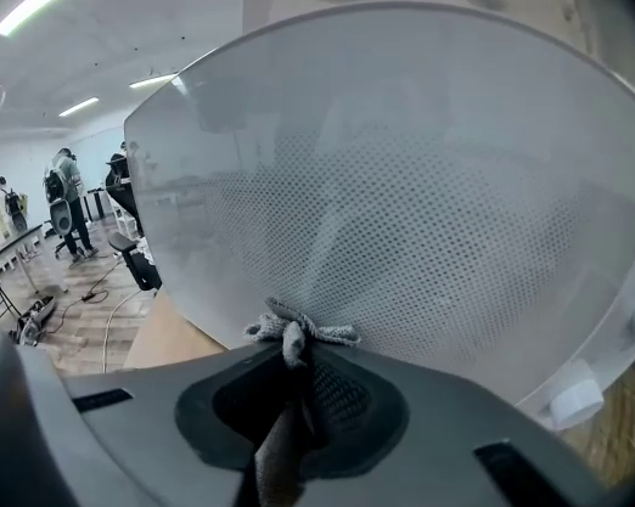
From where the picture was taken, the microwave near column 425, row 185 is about 7.8 cm away.
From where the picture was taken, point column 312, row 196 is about 9.7 cm away.
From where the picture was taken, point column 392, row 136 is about 7.6 cm away.
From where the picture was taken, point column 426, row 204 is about 8.1 cm away.
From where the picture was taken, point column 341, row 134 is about 8.3 cm away.
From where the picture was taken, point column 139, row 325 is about 94.5 cm away.
